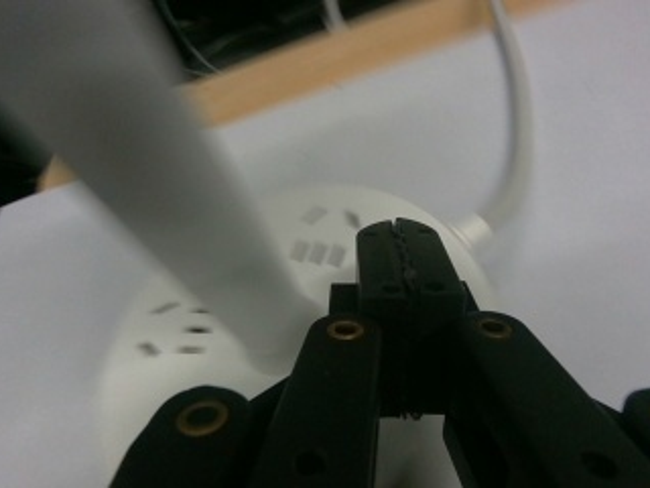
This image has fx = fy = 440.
Query: How far is pixel <382, 251> located from the pale blurred stem at <124, 131>?
Result: Estimated: 5.3 centimeters.
